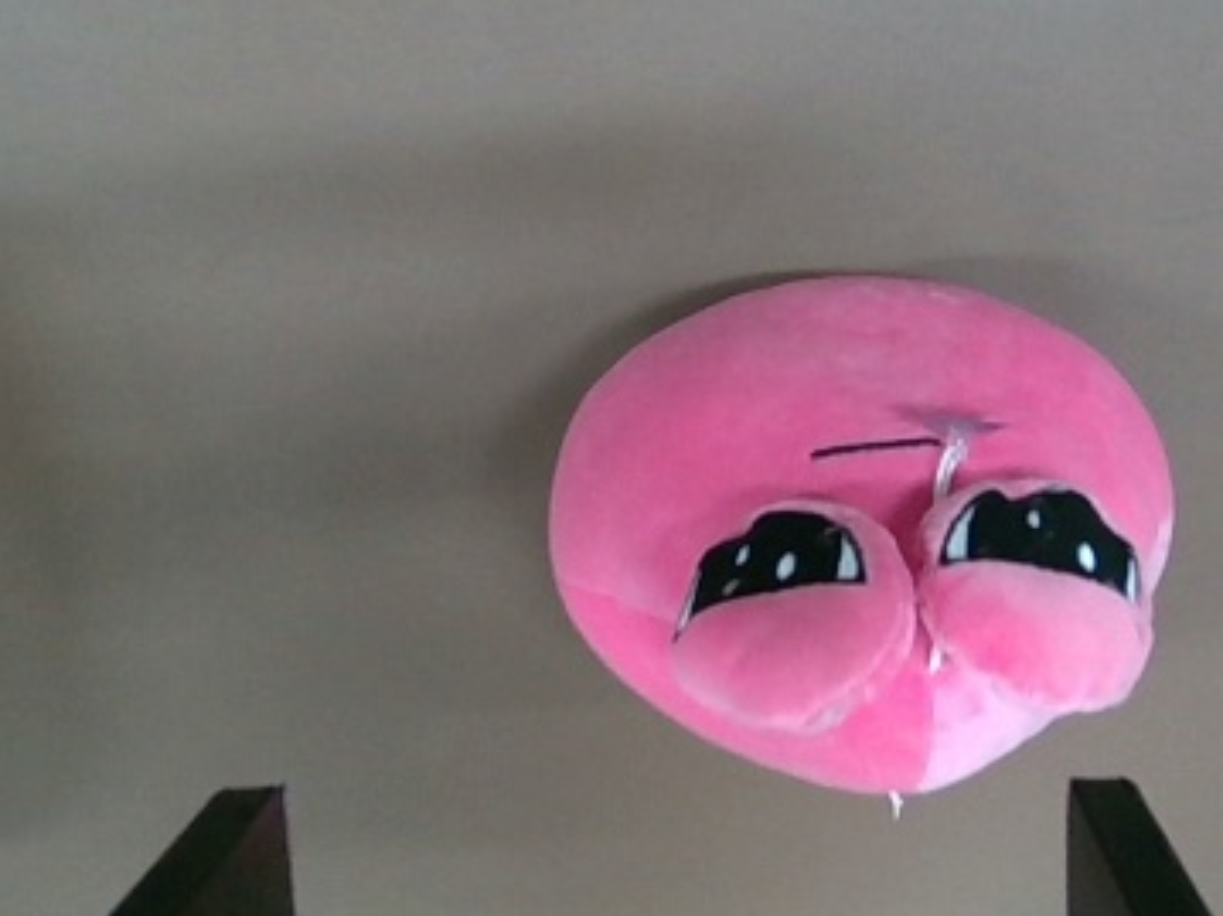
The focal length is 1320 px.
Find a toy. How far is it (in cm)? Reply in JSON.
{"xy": [863, 512], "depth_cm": 33.0}
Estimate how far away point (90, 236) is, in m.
0.46
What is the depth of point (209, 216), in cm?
46.0
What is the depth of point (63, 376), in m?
0.47
